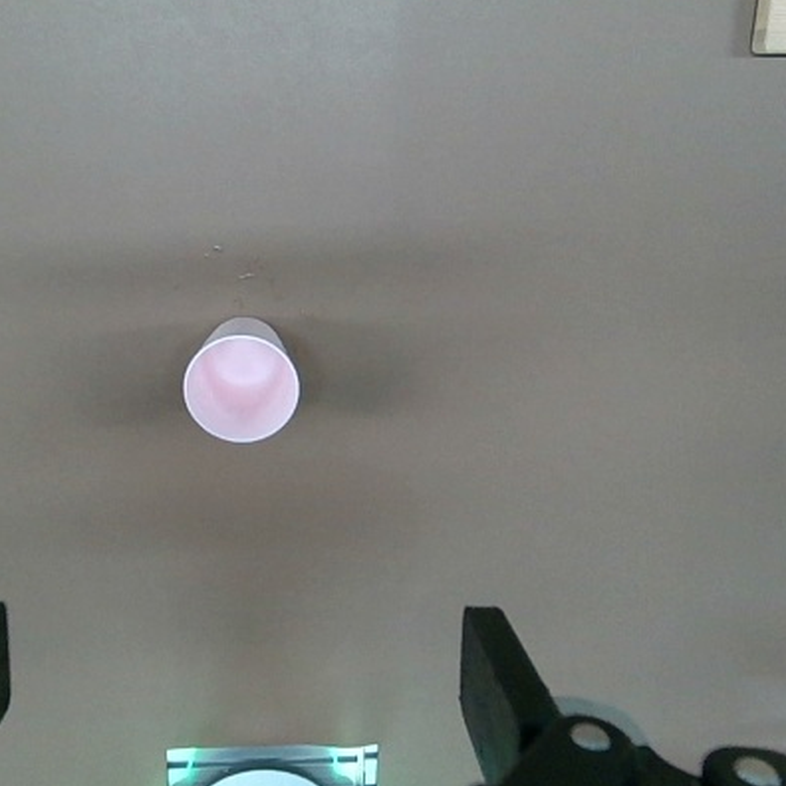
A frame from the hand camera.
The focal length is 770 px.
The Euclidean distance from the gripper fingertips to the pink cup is forty centimetres.
